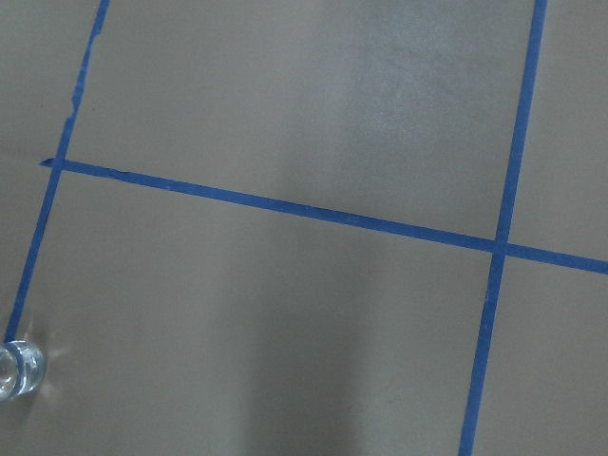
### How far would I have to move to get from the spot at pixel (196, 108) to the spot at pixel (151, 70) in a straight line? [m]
0.060 meters

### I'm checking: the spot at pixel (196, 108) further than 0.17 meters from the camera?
Yes

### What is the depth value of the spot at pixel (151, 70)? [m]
0.414 meters

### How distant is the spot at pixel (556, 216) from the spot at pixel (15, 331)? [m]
0.480 meters

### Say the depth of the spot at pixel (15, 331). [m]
0.398 meters

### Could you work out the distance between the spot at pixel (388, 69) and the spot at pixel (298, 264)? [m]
0.188 meters

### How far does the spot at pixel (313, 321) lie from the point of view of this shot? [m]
0.368 meters

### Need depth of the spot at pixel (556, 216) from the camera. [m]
0.355 meters

